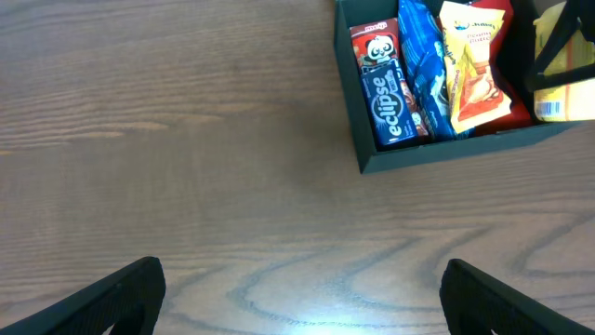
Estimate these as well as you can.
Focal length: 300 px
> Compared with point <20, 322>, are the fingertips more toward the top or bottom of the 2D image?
Top
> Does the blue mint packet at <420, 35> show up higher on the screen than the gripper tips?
Yes
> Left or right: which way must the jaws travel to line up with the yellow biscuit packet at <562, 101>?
Right
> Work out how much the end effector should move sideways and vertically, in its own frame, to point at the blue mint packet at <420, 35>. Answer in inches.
Right 5.0 in, up 2.3 in
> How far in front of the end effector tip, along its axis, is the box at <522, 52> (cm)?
28.4 cm
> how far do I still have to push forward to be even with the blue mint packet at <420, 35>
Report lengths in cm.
27.7 cm
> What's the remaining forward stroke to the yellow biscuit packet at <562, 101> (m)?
0.176 m
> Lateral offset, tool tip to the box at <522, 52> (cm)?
Right 24.6 cm
